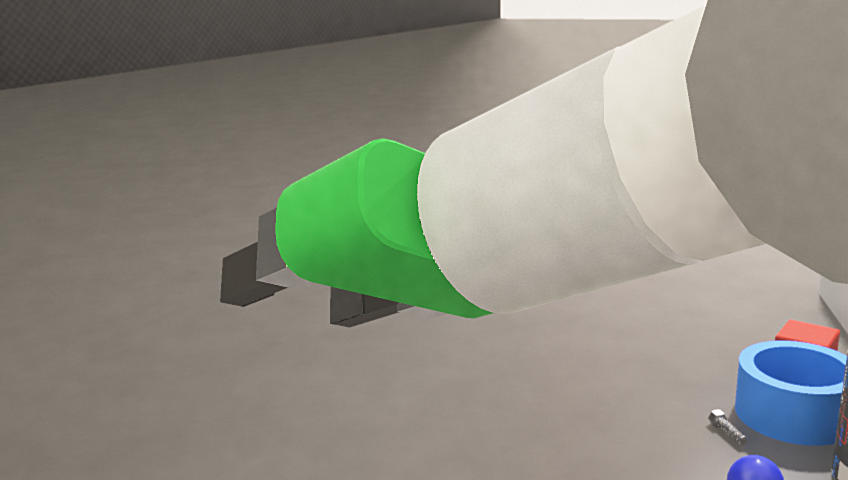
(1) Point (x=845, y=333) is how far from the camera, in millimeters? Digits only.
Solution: 885
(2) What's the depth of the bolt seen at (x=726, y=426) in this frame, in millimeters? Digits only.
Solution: 705
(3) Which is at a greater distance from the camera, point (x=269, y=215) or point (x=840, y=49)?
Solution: point (x=269, y=215)
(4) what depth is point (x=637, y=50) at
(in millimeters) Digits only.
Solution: 237
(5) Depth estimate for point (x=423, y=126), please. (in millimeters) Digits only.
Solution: 2092
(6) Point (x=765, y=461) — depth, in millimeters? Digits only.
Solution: 602
